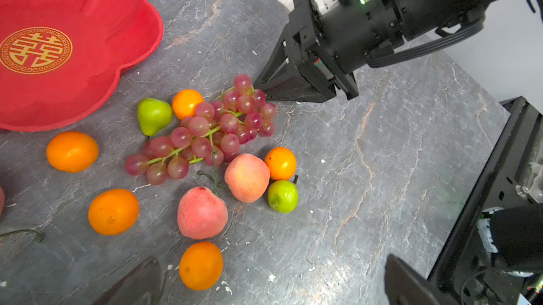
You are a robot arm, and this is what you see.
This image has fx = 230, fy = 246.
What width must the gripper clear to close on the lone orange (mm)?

32 millimetres

